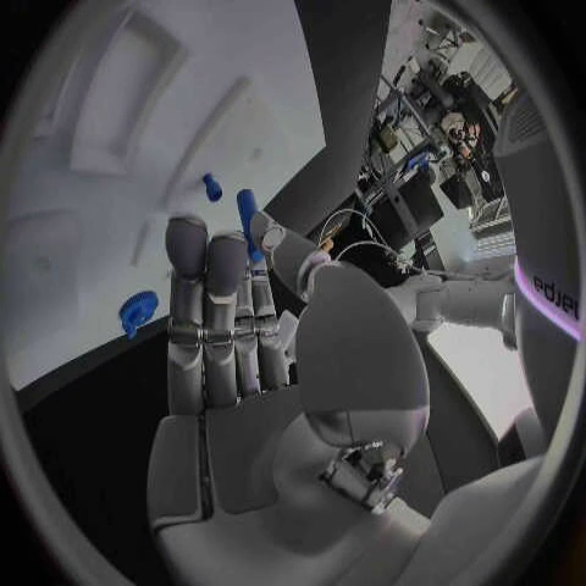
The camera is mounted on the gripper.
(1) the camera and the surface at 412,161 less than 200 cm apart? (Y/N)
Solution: Y
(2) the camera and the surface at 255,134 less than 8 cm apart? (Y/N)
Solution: N
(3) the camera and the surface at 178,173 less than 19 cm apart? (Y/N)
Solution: Y
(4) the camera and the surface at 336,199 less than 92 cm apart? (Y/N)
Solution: Y
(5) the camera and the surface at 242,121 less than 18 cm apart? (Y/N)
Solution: Y
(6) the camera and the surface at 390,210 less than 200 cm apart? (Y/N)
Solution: Y
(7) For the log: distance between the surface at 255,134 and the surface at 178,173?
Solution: ~7.3 cm
